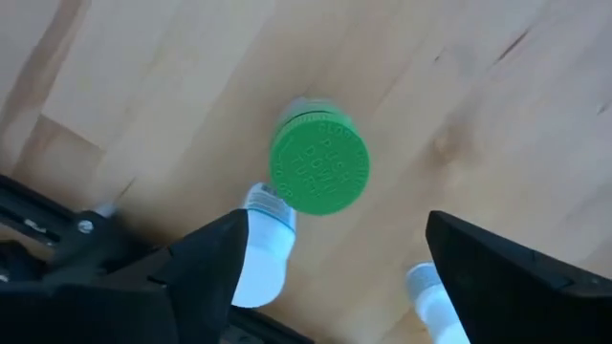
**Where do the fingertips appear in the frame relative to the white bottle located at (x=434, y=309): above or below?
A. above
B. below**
A

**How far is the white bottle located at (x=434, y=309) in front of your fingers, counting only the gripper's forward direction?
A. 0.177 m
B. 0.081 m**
B

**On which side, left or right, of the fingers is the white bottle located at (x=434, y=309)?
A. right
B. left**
A

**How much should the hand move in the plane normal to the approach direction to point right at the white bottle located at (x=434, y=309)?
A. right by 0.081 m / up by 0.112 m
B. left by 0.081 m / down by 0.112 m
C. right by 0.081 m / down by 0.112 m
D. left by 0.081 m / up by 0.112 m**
C

